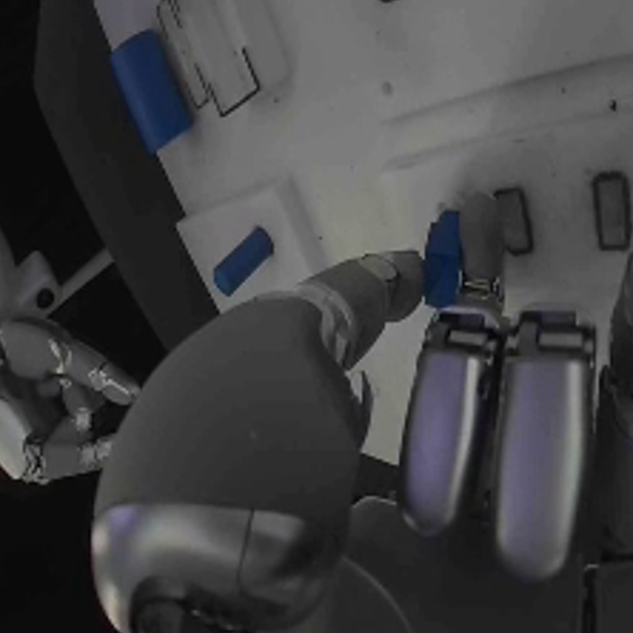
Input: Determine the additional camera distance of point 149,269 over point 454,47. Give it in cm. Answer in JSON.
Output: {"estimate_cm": 36}
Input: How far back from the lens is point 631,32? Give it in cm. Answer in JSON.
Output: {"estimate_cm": 7}
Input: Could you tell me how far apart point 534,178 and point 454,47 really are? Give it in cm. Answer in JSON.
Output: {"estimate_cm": 4}
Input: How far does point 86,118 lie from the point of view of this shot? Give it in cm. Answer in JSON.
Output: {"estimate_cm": 37}
